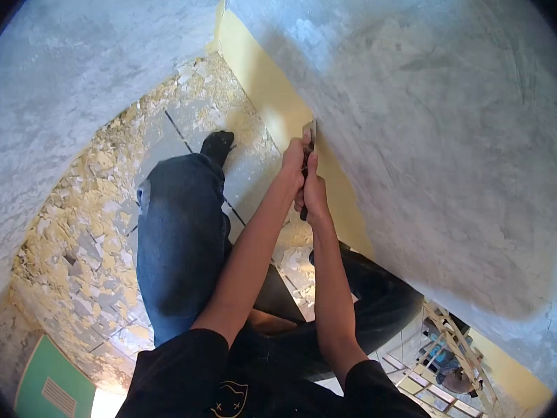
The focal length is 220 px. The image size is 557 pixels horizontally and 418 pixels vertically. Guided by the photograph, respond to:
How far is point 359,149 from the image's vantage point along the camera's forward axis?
33.5 centimetres

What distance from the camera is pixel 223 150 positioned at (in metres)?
0.678

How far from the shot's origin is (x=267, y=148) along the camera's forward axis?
0.749 meters

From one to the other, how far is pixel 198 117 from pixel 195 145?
10.2 centimetres

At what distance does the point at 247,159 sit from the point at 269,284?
44.1cm

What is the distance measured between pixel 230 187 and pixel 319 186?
423 millimetres

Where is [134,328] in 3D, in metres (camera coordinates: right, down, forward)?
(-0.710, 0.583, 0.757)

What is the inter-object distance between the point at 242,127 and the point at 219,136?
86 mm

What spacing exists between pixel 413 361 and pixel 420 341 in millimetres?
505

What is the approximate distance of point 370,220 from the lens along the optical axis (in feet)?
1.463

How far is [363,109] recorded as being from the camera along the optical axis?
0.264m

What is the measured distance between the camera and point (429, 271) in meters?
0.318

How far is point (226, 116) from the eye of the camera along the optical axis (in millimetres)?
680

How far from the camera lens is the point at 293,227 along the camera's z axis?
2.824 ft

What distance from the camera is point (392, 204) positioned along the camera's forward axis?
1.092ft

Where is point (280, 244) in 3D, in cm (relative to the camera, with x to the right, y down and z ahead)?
(1.0, 14.5, 86.5)

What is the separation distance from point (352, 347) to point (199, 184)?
365 mm

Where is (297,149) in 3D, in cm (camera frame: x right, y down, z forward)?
(3.7, -11.5, 40.0)
